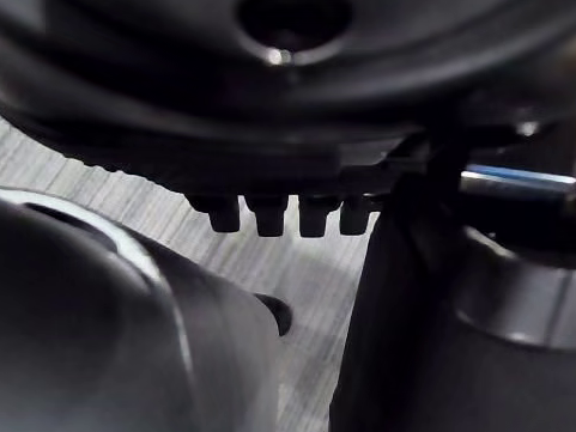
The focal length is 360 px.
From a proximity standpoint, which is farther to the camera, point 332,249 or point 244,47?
point 332,249

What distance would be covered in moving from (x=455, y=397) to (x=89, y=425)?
0.216 ft

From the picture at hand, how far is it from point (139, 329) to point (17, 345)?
0.101 ft

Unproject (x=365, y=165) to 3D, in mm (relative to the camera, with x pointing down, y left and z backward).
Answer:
(-9, -15, -69)

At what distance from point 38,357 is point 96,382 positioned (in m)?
0.014

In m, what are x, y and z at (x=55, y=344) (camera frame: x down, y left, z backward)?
(0.024, 0.043, -0.064)

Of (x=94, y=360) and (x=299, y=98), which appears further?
(x=94, y=360)

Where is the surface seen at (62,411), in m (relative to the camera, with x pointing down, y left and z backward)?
(0.035, 0.040, -0.061)

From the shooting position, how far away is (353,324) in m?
0.073

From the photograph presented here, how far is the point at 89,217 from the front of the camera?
0.106m

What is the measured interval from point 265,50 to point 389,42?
15 millimetres

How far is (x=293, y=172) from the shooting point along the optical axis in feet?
0.233

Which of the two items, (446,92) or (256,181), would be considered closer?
(446,92)

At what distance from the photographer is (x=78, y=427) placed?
63 millimetres

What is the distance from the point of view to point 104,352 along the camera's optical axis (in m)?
0.075

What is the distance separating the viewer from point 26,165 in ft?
1.943

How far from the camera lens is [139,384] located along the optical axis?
81mm

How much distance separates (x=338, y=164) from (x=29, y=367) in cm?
6.4

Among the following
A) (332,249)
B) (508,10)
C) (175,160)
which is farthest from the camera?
(332,249)

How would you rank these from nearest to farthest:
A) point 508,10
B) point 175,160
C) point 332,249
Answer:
point 508,10 → point 175,160 → point 332,249

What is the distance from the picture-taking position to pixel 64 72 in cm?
5.1

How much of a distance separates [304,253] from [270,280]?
7.5cm

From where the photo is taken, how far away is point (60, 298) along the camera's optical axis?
69mm
